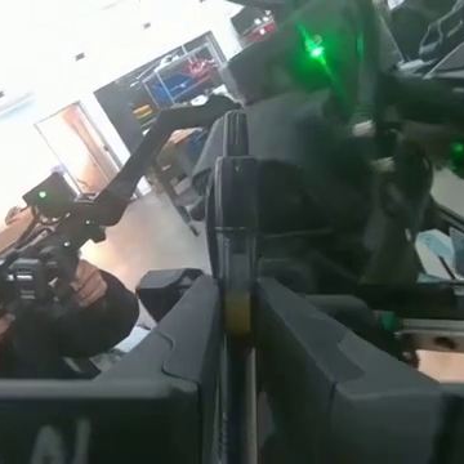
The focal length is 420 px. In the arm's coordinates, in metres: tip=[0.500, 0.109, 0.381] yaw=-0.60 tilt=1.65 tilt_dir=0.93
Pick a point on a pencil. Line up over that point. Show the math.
Pencil: pixel (236, 279)
Spot straight below the gripper: (239, 301)
Gap right in the image ~ 0.003 m
Gap up in the image ~ -0.009 m, ignoring height (the point only appears above the landing spot because of the viewpoint)
Image right, in the arm's axes = (cos(yaw), sin(yaw)) = (cos(-0.60), sin(-0.60)) = (0.825, -0.565)
Image up, in the arm's axes = (-sin(yaw), cos(yaw)) = (0.565, 0.825)
Move = gap right * image right + gap up * image up = 0.003 * (0.825, -0.565) + (-0.009) * (0.565, 0.825) = (-0.003, -0.009) m
New position = tip + move = (0.500, 0.109) + (-0.003, -0.009) = (0.497, 0.100) m
Length of the move = sqrt((-0.003)**2 + (-0.009)**2) = 0.009 m
Lined up before moving (within 0.02 m)? 0.009 < 0.02, so yes
